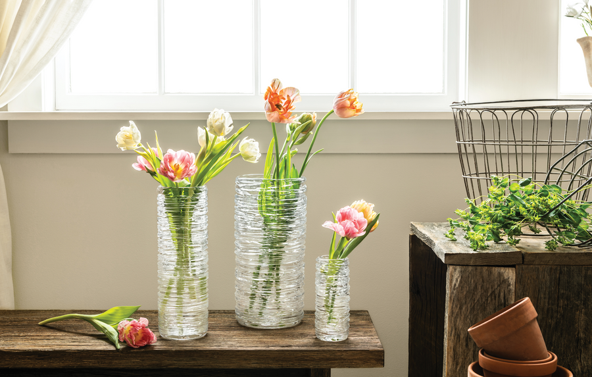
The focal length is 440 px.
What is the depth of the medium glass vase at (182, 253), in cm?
95.6
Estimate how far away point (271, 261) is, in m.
1.002
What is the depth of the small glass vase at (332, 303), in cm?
93.8
